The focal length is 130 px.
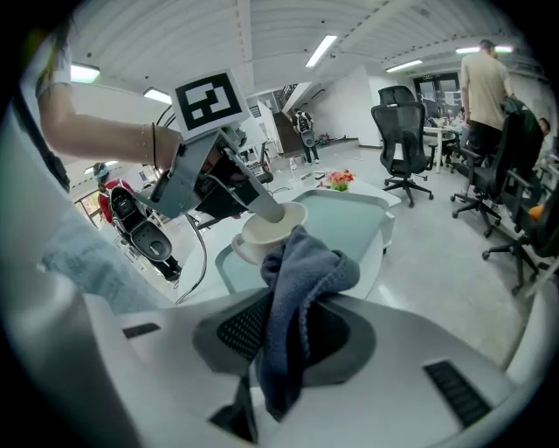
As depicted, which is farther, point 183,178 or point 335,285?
point 183,178

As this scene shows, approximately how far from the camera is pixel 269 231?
0.572 feet

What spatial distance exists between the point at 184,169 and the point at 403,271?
1094mm

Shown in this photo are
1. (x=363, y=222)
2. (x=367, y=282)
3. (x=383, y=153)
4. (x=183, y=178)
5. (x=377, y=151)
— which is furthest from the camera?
(x=377, y=151)

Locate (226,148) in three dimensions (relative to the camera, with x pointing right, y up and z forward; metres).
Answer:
(-0.056, 0.072, 0.114)

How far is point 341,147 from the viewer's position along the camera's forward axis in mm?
3936

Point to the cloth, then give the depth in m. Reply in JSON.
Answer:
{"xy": [301, 273], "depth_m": 0.086}

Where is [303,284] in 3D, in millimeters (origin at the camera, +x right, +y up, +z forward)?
(13, -42, 82)

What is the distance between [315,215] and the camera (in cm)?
30.4

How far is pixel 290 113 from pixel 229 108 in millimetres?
6828

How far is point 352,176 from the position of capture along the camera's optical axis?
24.66 inches

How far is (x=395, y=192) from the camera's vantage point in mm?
1306

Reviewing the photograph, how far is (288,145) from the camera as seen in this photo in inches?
209.67

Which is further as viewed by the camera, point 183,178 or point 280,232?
point 280,232

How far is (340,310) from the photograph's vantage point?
0.206ft

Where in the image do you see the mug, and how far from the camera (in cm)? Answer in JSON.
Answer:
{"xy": [269, 229], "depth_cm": 17.5}

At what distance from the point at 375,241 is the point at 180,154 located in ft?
0.90

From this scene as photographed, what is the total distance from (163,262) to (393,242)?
2290 mm

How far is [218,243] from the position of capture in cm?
33.3
